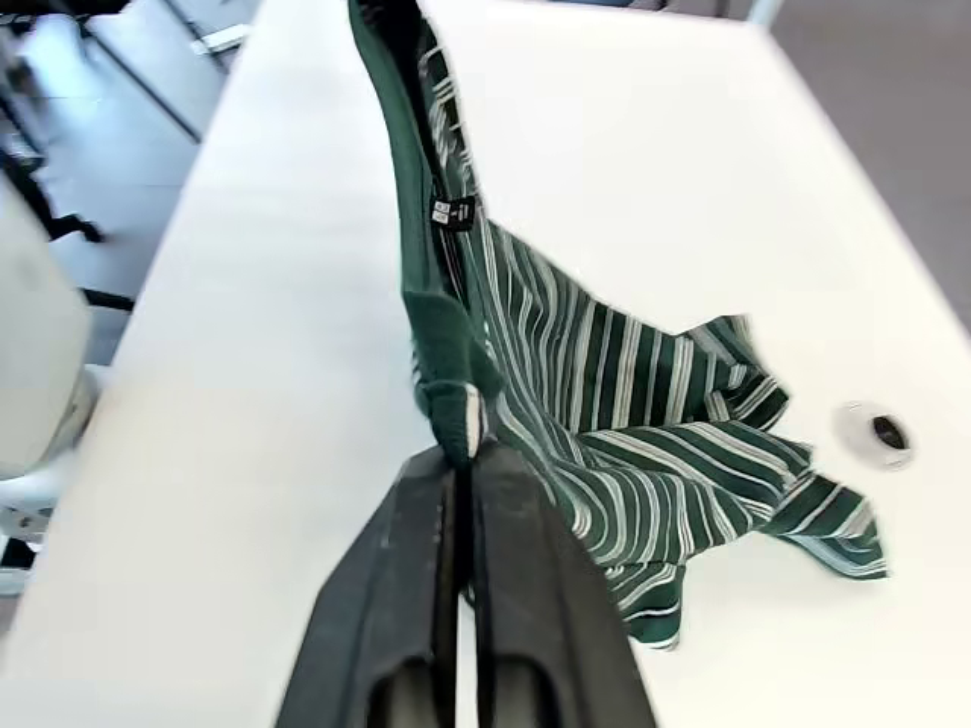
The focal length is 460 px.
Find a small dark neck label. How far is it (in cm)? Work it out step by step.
Location: (457, 213)
Endpoints: (431, 213), (474, 213)
Apparent size = 474 − 431 = 43 px
Actual size ≈ 1.1 cm
Depth = focal length × actual size / apparent size = 460 × 1.1 / 43 = 11.8 cm
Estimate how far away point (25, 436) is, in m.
0.274
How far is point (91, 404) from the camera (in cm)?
32.5
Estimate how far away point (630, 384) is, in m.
0.333
